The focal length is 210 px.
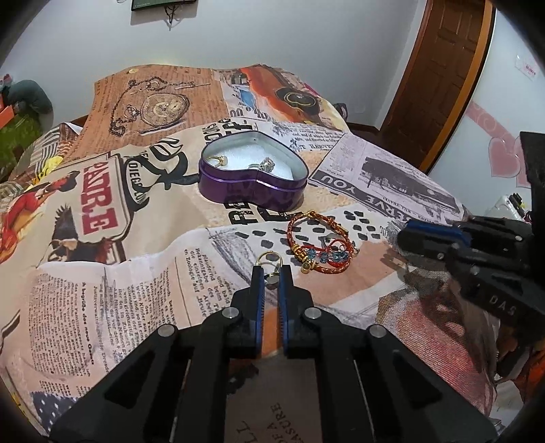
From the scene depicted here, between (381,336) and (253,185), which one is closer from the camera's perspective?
(381,336)

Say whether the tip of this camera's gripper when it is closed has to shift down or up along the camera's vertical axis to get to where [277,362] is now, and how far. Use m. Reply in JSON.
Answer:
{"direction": "down", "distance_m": 0.043}

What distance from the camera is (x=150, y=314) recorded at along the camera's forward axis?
0.113 meters

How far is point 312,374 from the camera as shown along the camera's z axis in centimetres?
8.9

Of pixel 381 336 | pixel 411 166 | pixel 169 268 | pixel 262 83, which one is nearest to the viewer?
pixel 381 336

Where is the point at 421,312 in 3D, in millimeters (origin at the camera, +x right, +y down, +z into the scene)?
(109, 68, 113)

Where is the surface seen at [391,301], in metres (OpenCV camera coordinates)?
(0.089, 0.061, 0.130)

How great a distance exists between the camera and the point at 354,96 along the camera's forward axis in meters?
1.609

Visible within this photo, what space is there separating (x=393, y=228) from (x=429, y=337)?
12.6 centimetres

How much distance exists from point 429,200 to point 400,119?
1976mm

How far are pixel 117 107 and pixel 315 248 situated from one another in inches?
22.30

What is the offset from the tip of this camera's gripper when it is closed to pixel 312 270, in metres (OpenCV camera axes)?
(0.028, 0.001, 0.015)

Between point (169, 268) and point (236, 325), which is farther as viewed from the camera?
point (169, 268)

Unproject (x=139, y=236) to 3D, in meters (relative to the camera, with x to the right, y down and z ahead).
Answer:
(-0.114, 0.014, 0.151)

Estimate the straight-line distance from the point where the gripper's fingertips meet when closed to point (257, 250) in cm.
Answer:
2.5

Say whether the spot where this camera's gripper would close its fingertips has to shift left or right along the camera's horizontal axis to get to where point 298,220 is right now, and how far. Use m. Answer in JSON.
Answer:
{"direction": "right", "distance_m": 0.023}

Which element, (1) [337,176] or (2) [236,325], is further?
(1) [337,176]

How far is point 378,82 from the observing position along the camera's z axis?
1.515m

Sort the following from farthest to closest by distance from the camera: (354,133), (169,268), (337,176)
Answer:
(354,133)
(337,176)
(169,268)

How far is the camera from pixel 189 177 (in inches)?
7.72

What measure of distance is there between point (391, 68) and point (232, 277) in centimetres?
230.9

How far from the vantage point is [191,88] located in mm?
464

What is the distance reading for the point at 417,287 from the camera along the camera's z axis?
135mm

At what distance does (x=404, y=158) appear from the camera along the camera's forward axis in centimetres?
170.7

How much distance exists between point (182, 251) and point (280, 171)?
11.3 centimetres

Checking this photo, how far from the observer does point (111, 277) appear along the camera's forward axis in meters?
0.121

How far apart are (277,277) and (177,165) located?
0.161 metres
